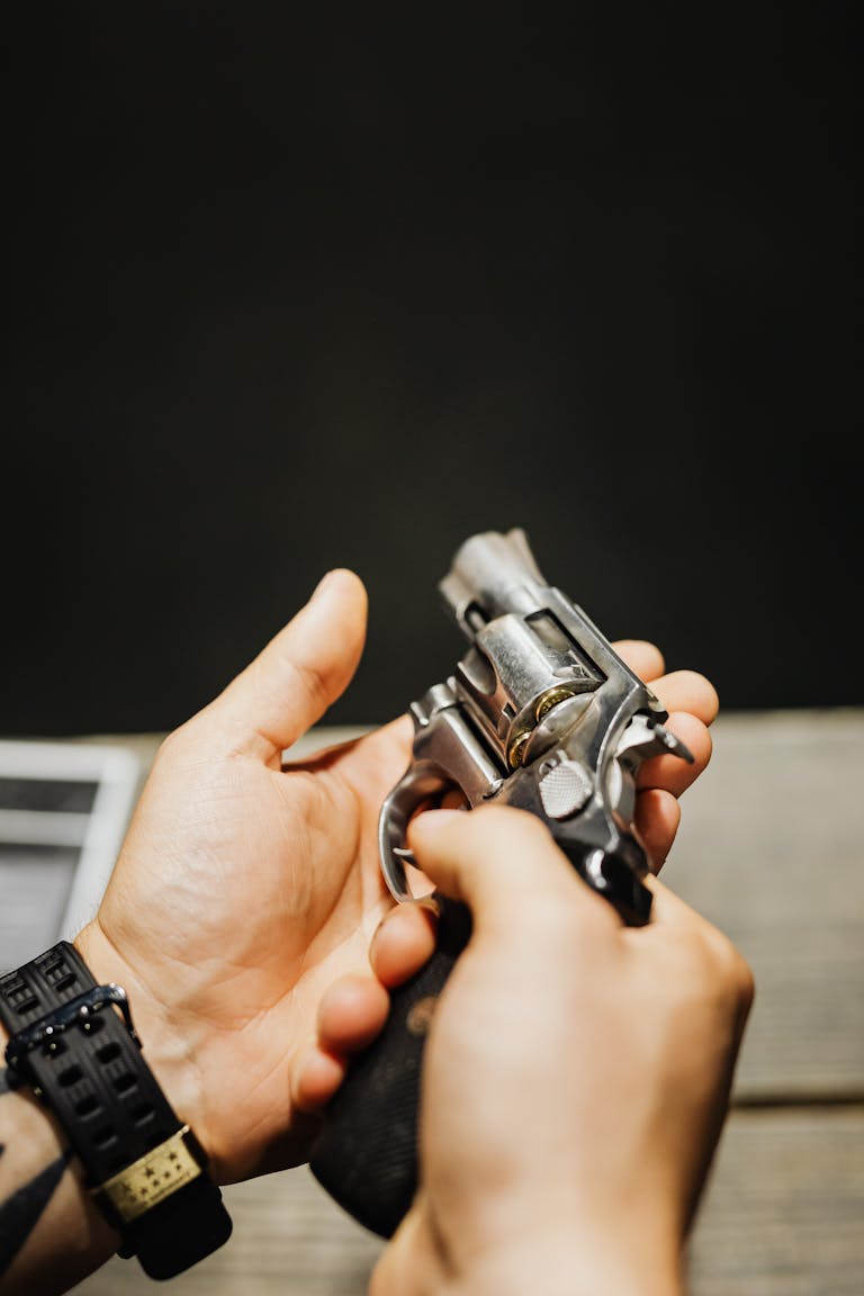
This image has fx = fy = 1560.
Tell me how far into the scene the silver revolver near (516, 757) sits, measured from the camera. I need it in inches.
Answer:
16.8
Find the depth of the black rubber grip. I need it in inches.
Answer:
14.8
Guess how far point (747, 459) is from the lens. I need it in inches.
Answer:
23.6
